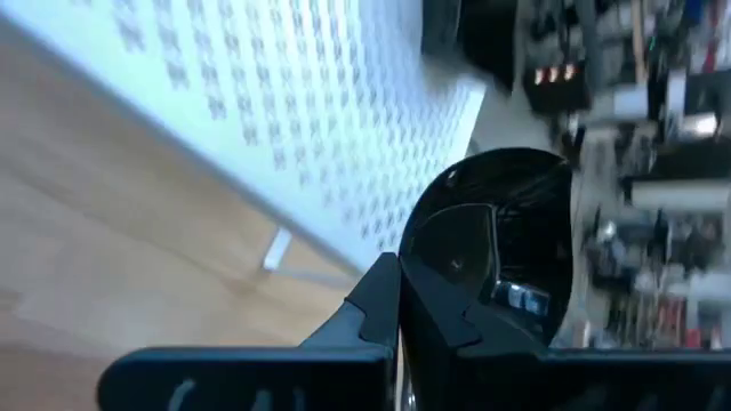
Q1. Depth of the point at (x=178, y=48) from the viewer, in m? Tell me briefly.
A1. The depth of the point at (x=178, y=48) is 0.119 meters.

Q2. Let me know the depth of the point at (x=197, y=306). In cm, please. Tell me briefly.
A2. Relative to the camera, the point at (x=197, y=306) sits at a depth of 28.6 centimeters.

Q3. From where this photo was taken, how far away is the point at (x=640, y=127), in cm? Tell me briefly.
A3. Along the camera's viewing axis, the point at (x=640, y=127) is 382.4 centimeters out.

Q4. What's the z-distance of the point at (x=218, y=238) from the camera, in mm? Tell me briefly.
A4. The point at (x=218, y=238) appears at a camera distance of 297 millimeters.

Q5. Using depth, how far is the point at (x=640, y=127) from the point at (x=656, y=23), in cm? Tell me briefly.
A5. Going straight from the point at (x=640, y=127) to the point at (x=656, y=23) covers 104.3 centimeters.

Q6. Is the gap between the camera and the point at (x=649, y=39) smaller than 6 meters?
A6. yes

